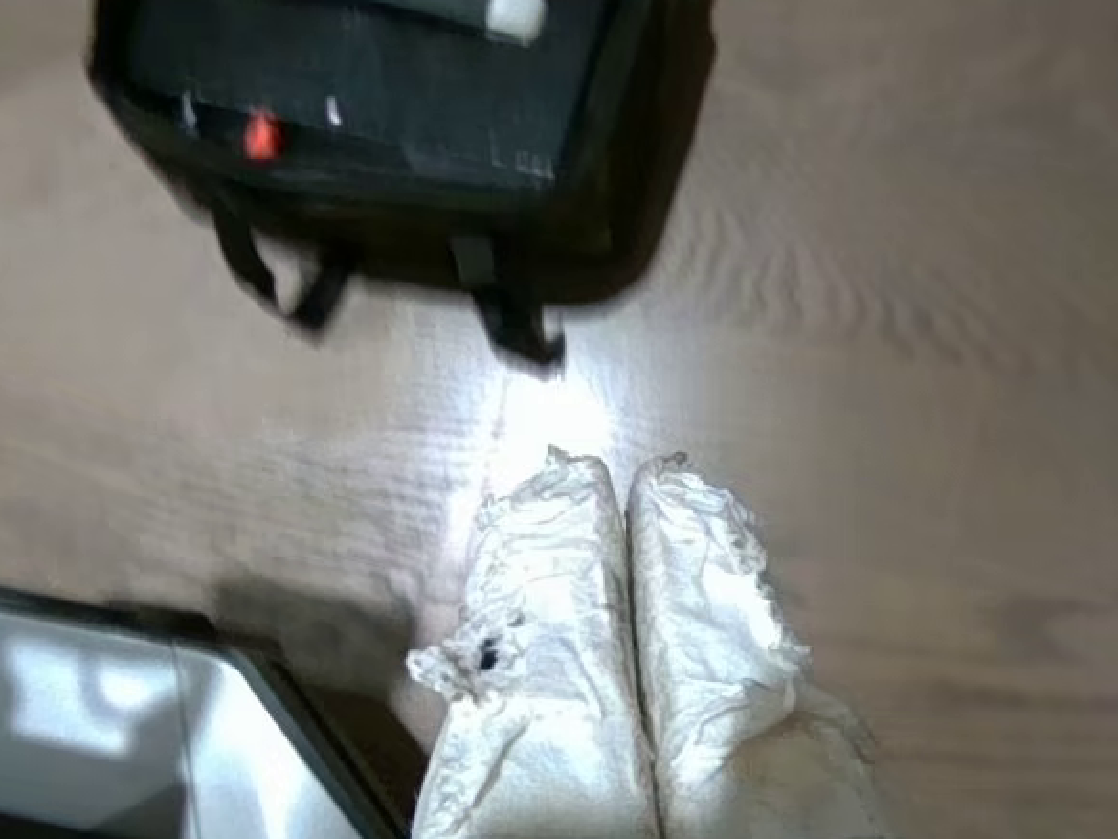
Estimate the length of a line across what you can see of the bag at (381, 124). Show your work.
True size ≈ 36.5 cm
Opposite edges: (121, 124), (692, 124)
Size in pixels = 692 - 121 = 571 px
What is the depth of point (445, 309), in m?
0.827
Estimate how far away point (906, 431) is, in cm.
78.8
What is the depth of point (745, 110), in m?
0.809
